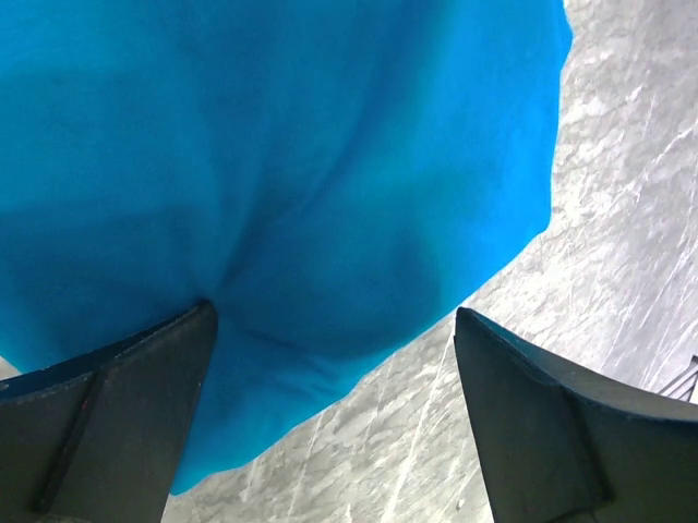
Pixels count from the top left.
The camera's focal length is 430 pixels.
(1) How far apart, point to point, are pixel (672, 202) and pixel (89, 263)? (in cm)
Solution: Approximately 41.1 centimeters.
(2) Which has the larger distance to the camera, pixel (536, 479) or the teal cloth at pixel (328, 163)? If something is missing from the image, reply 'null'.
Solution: Looks like the teal cloth at pixel (328, 163).
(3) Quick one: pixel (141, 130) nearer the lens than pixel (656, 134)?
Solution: yep
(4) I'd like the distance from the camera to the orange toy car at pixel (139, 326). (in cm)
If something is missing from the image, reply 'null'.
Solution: null
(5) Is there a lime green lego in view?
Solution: nope
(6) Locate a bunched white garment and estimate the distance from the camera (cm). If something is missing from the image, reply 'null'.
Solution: null
